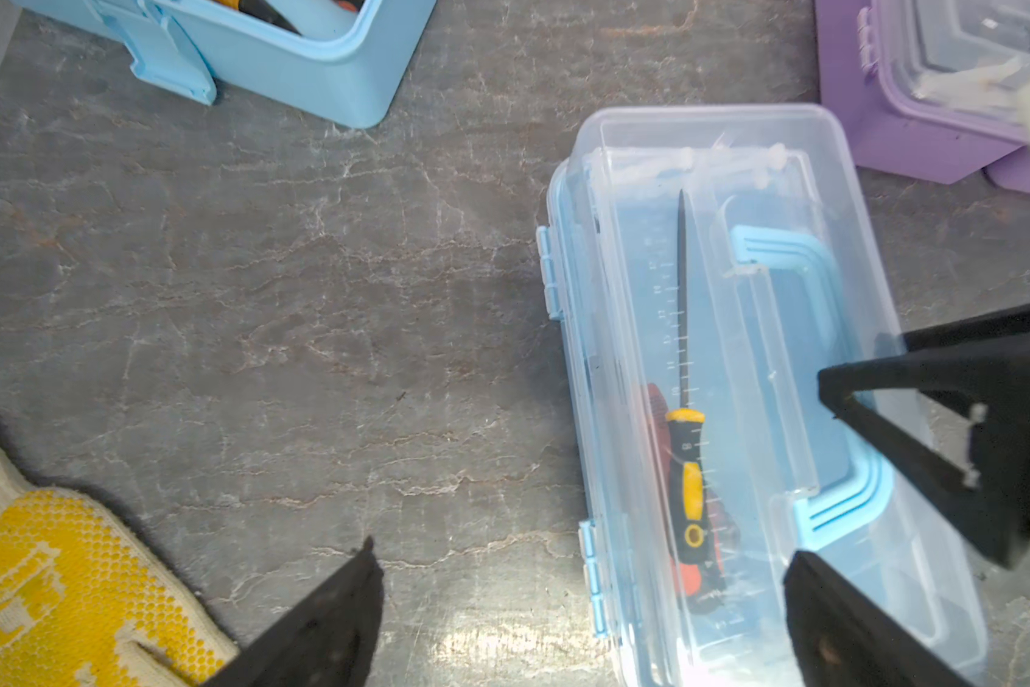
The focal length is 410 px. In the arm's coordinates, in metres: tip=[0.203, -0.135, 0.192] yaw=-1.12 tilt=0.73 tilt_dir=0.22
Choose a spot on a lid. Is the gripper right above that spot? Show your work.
Lid: pixel (968, 39)
Going straight down, the gripper lands at: (515, 498)
Gap right in the image ≈ 0.292 m
Gap up in the image ≈ 0.284 m
Image right, in the arm's axes = (cos(yaw), sin(yaw)) = (cos(-1.12), sin(-1.12)) = (0.436, -0.900)
Image up, in the arm's axes = (-sin(yaw), cos(yaw)) = (0.900, 0.436)
Move = gap right × image right + gap up × image up = 0.292 × (0.436, -0.900) + 0.284 × (0.900, 0.436) = (0.383, -0.139) m
New position = tip + move = (0.203, -0.135) + (0.383, -0.139) = (0.586, -0.274) m
Length of the move = √(0.383² + (-0.139)²) = 0.407 m
Lined up (within 0.02 m)? 0.407 ≥ 0.02, so no
